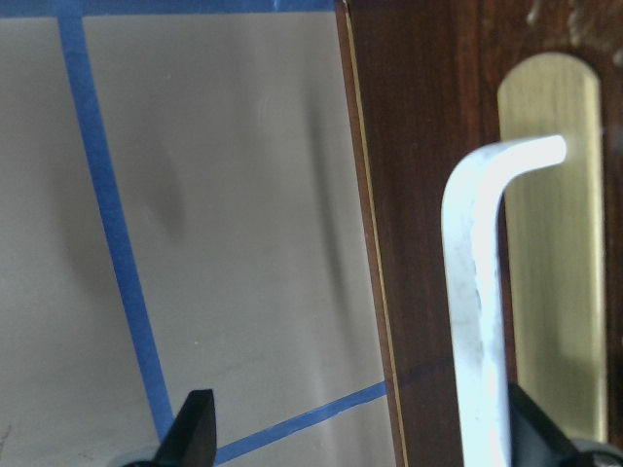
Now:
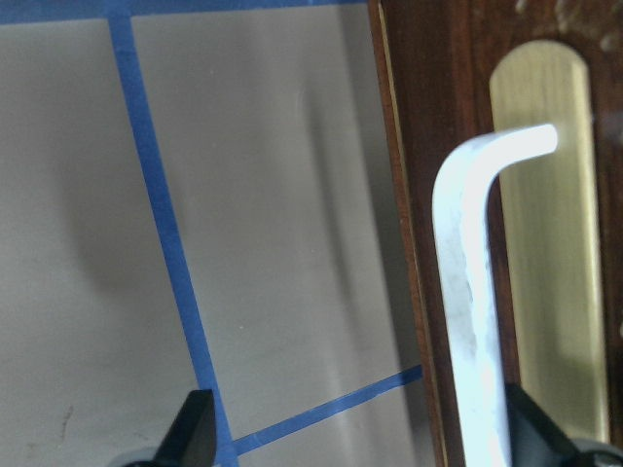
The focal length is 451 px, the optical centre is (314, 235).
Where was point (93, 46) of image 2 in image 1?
[41, 46]
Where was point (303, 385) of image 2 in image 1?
[261, 403]
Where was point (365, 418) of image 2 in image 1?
[325, 436]
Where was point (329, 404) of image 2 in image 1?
[289, 422]
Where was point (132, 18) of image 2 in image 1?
[84, 18]
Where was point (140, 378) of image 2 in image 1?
[86, 396]
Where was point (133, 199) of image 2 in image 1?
[82, 208]
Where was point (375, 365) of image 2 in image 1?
[337, 382]
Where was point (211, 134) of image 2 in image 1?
[168, 142]
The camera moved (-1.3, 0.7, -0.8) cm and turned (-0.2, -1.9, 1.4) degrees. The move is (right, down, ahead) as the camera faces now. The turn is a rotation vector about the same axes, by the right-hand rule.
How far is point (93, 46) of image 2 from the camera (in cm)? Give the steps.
Match in image 1: (41, 46)
Lens distortion: small
Without the rotation = (41, 46) rotated by (0.2, 1.9, -1.4) degrees = (56, 54)
Shift in x = 56 − 93 = -37 px
Pixels from centre = 56 − 314 = -258 px
Depth = (focal length × move right − pixels from centre × move ahead) ÷ shift = (451 × (-1.3) − (-258) × (-0.8)) ÷ (-37) = (-586.3 − 206.4) ÷ (-37) = -792.7 ÷ (-37) = 21.4 cm
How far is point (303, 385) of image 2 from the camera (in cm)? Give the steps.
Match in image 1: (261, 403)
Lens distortion: small
Without the rotation = (261, 403) rotated by (0.2, 1.9, -1.4) degrees = (280, 402)
Shift in x = 280 − 303 = -23 px
Pixels from centre = 280 − 314 = -34 px
Depth = (focal length × move right − pixels from centre × move ahead) ÷ shift = (451 × (-1.3) − (-34) × (-0.8)) ÷ (-23) = (-586.3 − 27.2) ÷ (-23) = -613.5 ÷ (-23) = 26.7 cm
